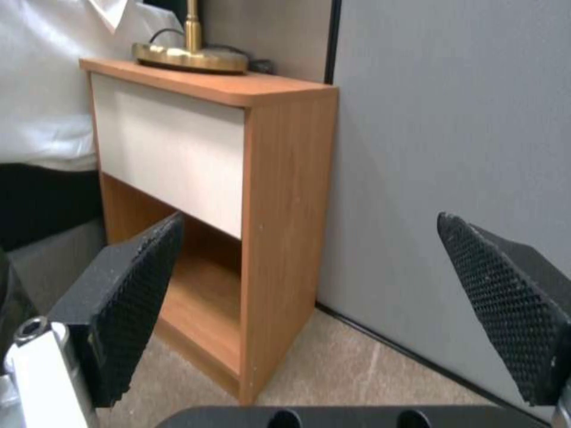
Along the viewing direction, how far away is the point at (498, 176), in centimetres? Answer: 51.3
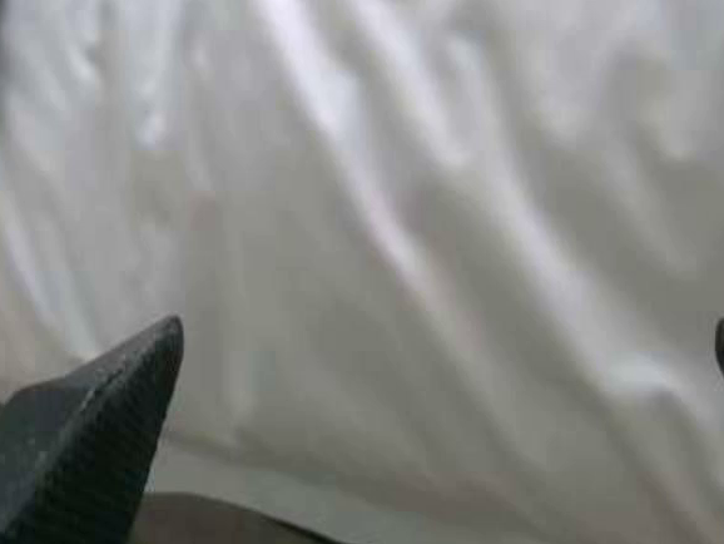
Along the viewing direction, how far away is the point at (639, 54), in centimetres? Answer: 18.8
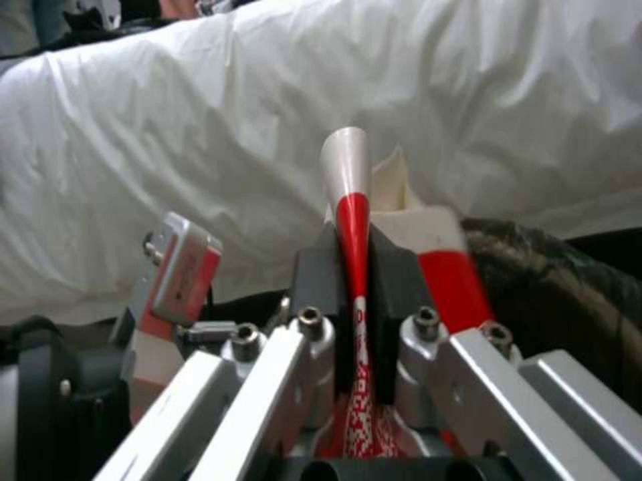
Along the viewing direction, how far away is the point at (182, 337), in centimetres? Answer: 19.0
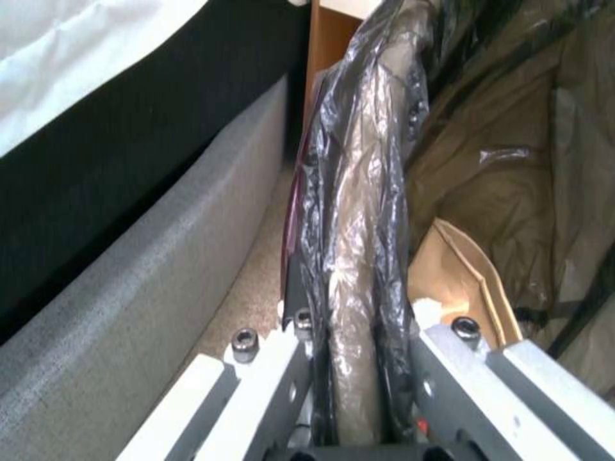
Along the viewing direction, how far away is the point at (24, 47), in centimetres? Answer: 16.5
